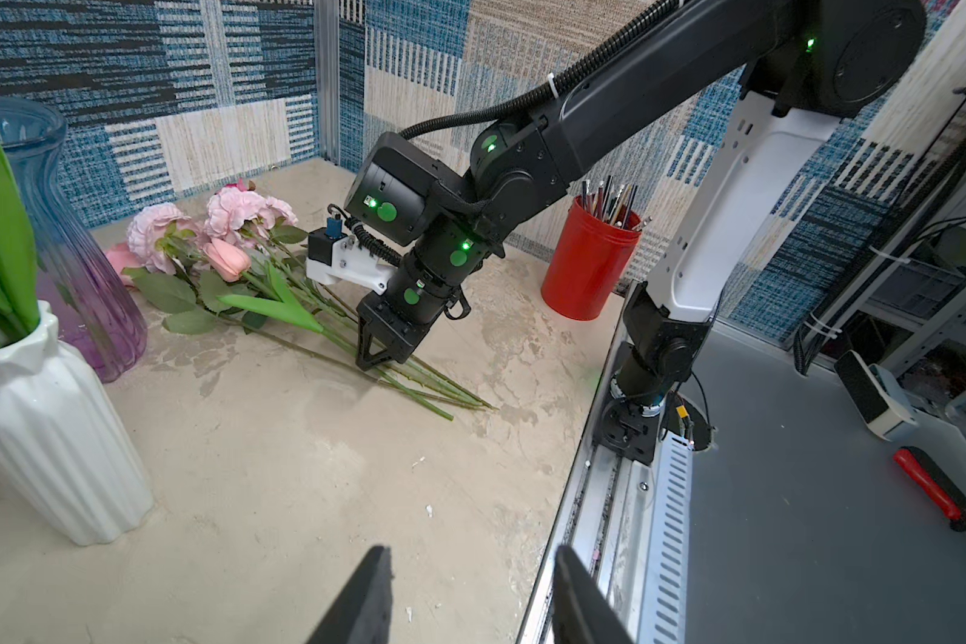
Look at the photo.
the white ribbed vase lateral side	left
fingertip plane to the white ribbed vase	121 mm
